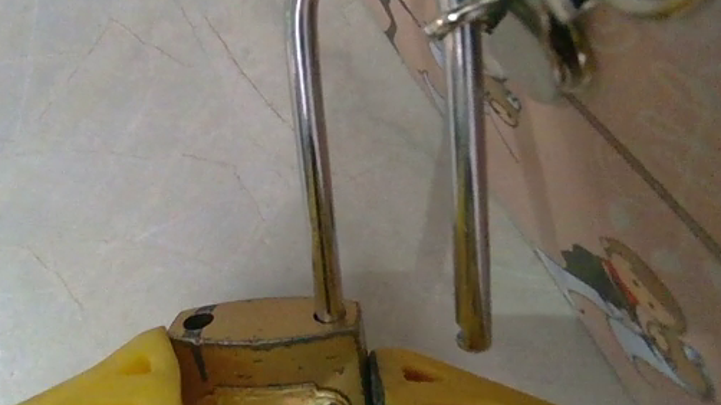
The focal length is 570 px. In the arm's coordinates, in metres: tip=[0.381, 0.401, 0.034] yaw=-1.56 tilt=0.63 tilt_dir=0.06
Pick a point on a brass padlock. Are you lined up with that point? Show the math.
Brass padlock: at (269, 359)
Going straight down, the gripper lands at: (288, 379)
Offset right in the picture ≈ -0.002 m
Offset up in the picture ≈ 0.004 m
Picture right, in the arm's axes = (cos(yaw), sin(yaw)) = (cos(-1.56), sin(-1.56)) = (0.011, -1.000)
Picture up, in the arm's axes = (-sin(yaw), cos(yaw)) = (1.000, 0.011)
Move = offset right × picture right + offset up × picture up = -0.002 × (0.011, -1.000) + 0.004 × (1.000, 0.011) = (0.004, 0.002) m
Target = tip + move = (0.381, 0.401) + (0.004, 0.002) = (0.385, 0.403) m
Length of the move = √(0.004² + 0.002²) = 0.004 m
Lined up (within 0.02 m)? 0.004 < 0.02, so yes
